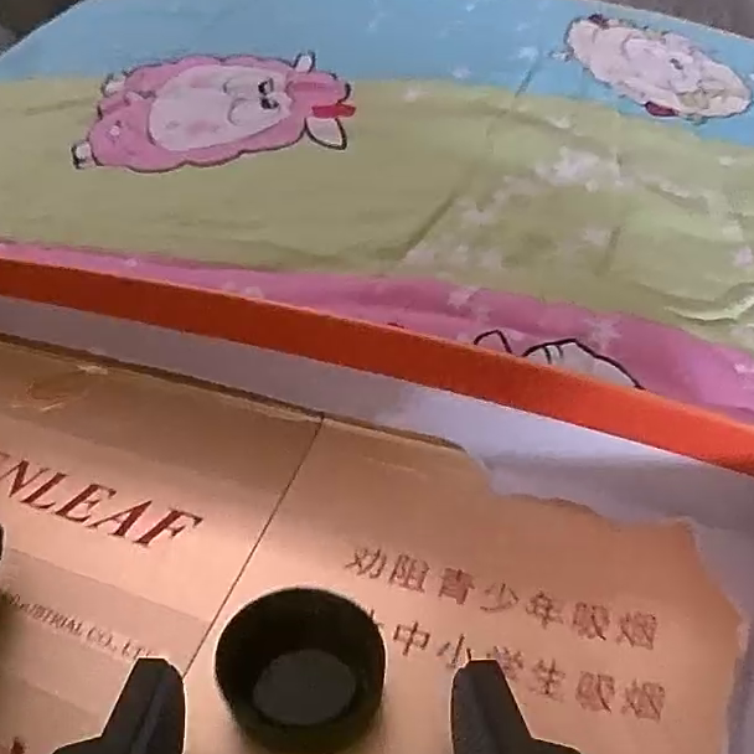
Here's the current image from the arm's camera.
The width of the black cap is 3.0 cm.
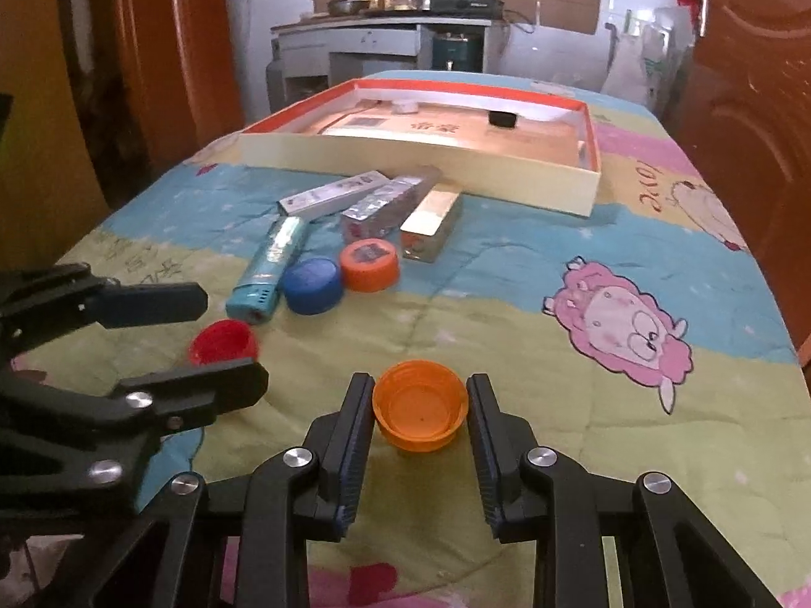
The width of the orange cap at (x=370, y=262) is 2.9 cm.
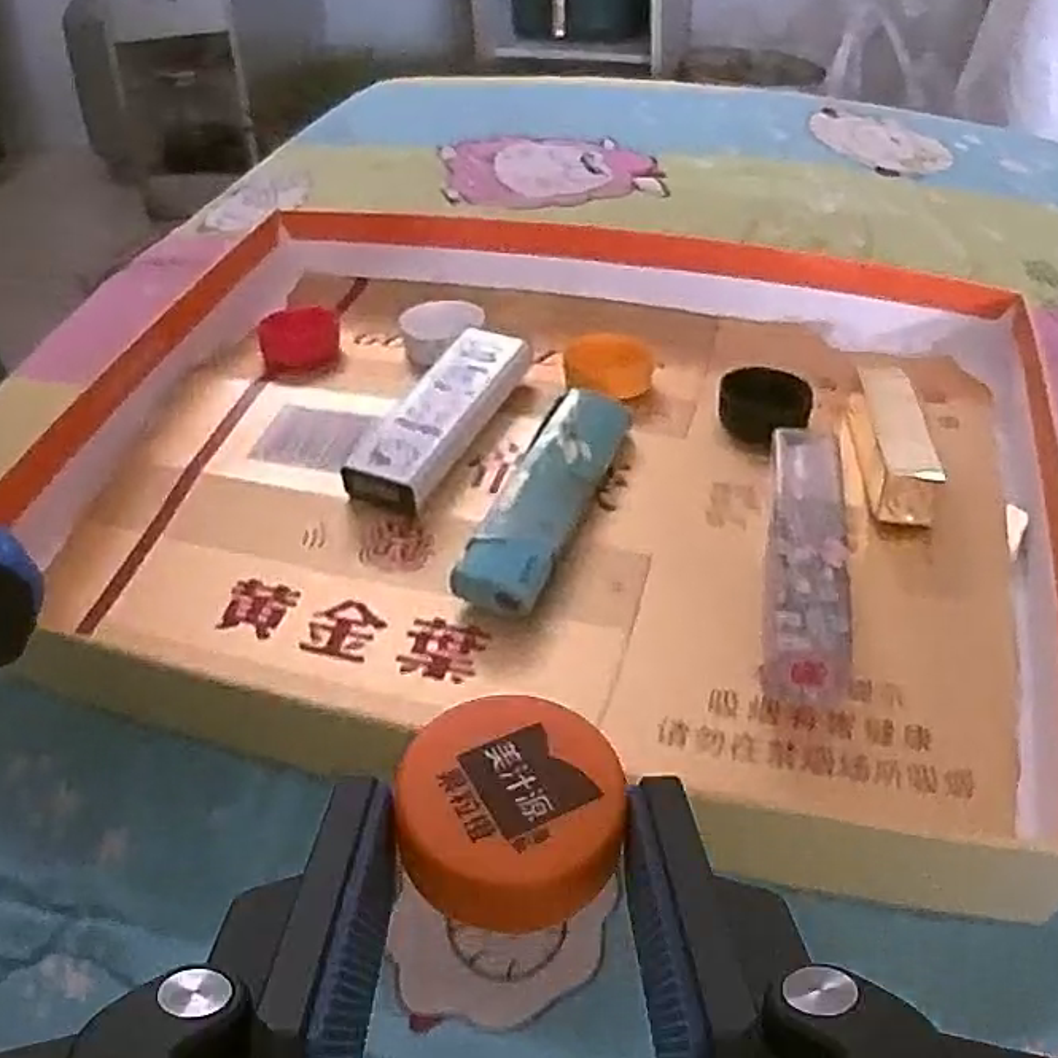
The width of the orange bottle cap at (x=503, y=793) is 2.8 cm.
